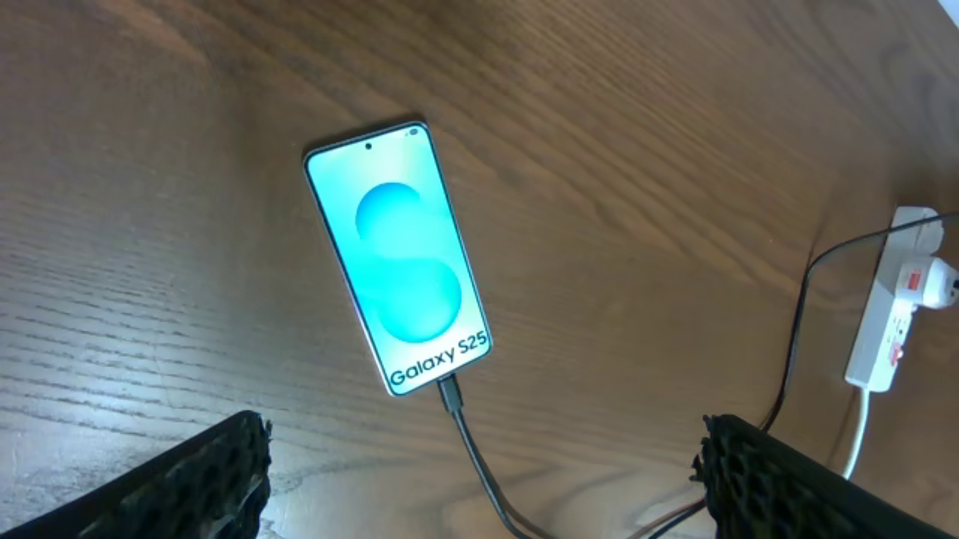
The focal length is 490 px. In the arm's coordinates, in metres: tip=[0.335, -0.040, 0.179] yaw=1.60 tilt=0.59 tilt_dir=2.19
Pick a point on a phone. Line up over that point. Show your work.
Phone: pixel (375, 177)
Spot straight below the gripper: (309, 287)
Gap right in the picture ~ 0.033 m
Gap up in the picture ~ 0.058 m
Picture right, in the arm's axes = (cos(yaw), sin(yaw)) = (cos(1.60), sin(1.60)) = (-0.029, 1.000)
Picture up, in the arm's axes = (-sin(yaw), cos(yaw)) = (-1.000, -0.029)
Move = gap right * picture right + gap up * picture up = 0.033 * (-0.029, 1.000) + 0.058 * (-1.000, -0.029) = (-0.059, 0.031) m
New position = tip + move = (0.335, -0.040) + (-0.059, 0.031) = (0.276, -0.009) m
Length of the move = sqrt((-0.059)**2 + 0.031**2) = 0.067 m
Lined up before the move (within 0.02 m)? 0.067 >= 0.02, so no
